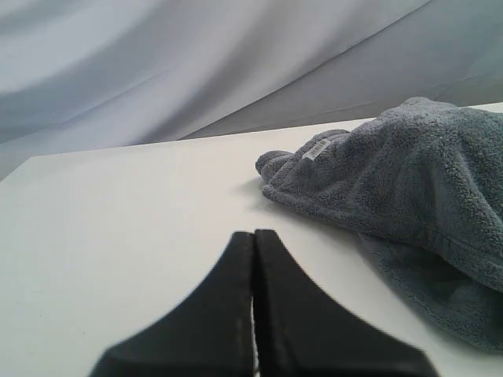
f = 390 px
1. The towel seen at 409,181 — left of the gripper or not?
nope
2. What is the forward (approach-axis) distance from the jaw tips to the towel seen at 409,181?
20.9 cm
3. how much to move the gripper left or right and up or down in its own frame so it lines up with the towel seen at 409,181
right: 13.6 cm and down: 5.3 cm
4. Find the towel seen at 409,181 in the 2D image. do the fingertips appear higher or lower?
lower
